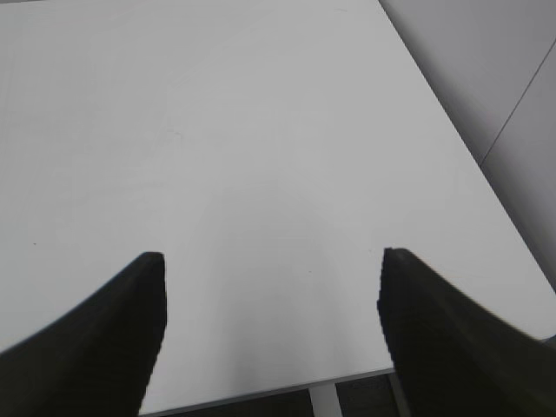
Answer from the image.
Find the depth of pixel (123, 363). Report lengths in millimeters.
About 91 mm.
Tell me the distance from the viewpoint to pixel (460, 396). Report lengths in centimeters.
About 7.6 cm.
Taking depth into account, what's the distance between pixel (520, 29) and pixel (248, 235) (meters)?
About 0.308 m.
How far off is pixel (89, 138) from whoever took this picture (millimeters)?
About 444 mm.
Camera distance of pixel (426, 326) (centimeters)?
About 9.1 cm.
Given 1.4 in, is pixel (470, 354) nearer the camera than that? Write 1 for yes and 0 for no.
0
